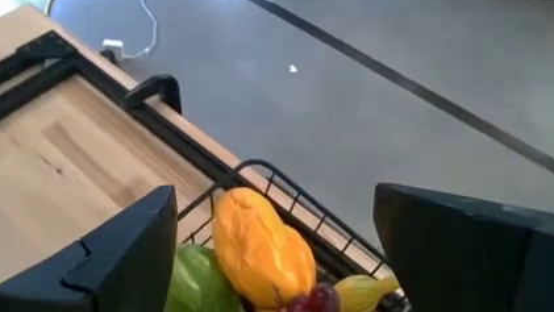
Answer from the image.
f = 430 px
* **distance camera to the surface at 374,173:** 162 cm
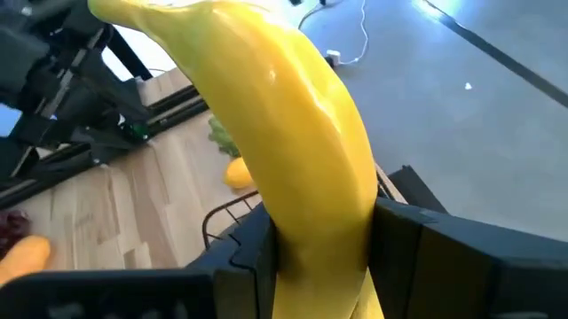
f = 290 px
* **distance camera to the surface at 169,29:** 8 cm
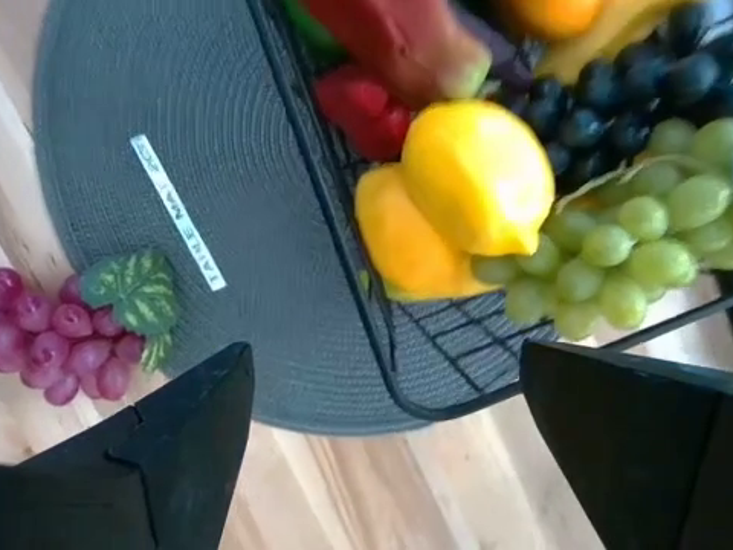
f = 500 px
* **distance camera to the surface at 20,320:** 23 cm
